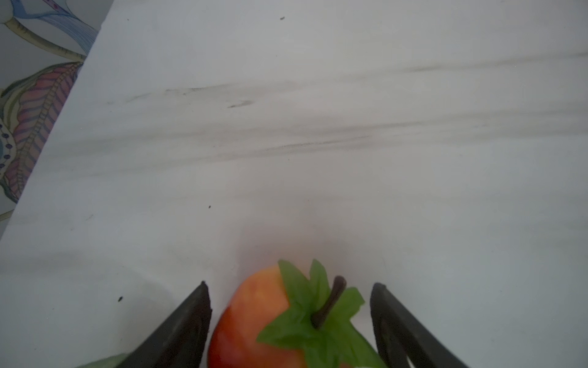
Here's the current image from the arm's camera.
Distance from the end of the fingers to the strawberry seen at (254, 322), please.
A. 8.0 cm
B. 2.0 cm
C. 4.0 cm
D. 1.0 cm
B.
